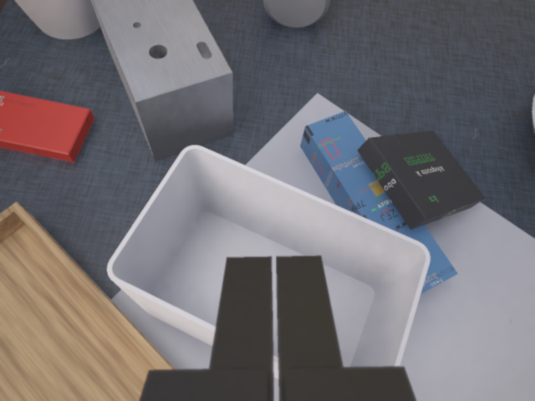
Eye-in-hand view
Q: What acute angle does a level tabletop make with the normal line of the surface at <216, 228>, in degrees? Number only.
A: 90
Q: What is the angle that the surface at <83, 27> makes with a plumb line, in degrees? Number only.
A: 14
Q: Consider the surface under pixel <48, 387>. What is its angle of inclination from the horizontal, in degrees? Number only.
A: 0
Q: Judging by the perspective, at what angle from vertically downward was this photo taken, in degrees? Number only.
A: 26
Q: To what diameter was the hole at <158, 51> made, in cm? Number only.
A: 1.1
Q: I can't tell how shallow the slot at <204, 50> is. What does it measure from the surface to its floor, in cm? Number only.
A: 0.7
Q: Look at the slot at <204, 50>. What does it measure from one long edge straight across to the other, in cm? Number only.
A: 0.6
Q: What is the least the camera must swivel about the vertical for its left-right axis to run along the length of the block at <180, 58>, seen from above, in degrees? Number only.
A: 65
